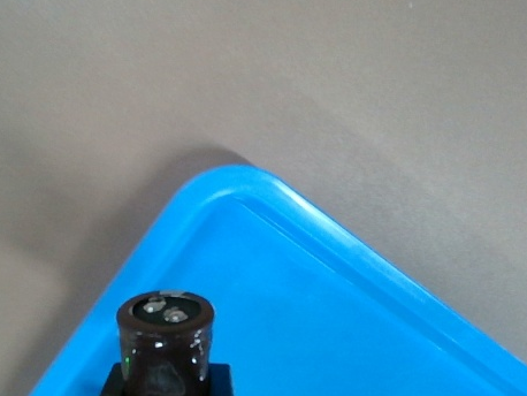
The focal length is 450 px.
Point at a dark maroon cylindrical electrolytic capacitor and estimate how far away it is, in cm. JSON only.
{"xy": [165, 326], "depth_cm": 13.0}
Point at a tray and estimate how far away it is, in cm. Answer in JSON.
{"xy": [330, 340], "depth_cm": 27.4}
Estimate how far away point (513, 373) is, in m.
0.250
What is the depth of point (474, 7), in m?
0.221
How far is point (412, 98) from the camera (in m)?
0.233
